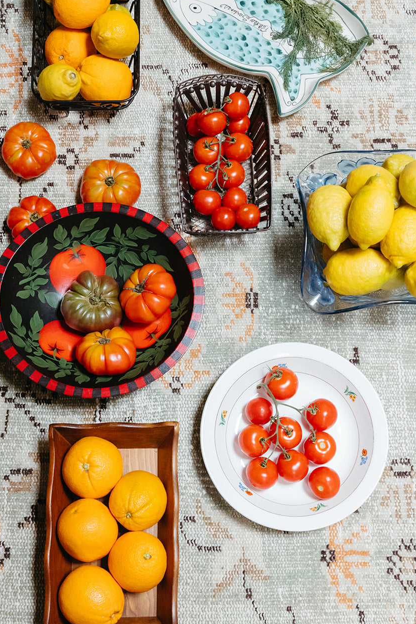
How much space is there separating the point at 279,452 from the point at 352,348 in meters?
0.26

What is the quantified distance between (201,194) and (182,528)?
0.66 metres

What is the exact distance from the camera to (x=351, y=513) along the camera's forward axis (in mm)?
1048

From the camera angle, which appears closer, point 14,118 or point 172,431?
point 172,431

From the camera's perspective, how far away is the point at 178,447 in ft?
3.39

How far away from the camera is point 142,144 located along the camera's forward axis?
1.15 meters

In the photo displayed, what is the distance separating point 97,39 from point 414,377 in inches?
36.3

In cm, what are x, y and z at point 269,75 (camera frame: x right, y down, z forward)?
(13, -51, 114)

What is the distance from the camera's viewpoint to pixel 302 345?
1.05 metres

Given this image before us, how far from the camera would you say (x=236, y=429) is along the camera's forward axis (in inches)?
41.6

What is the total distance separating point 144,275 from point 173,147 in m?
0.35

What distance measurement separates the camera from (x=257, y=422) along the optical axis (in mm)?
1026

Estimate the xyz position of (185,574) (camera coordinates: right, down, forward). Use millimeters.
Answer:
(-45, 514, 1031)

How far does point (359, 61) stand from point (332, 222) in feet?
1.82

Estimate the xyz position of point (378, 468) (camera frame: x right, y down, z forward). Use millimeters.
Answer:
(329, 304, 1025)

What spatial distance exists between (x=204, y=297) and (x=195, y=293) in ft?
0.25

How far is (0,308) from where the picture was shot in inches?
36.8

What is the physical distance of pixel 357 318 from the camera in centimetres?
111

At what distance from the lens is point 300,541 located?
3.43ft
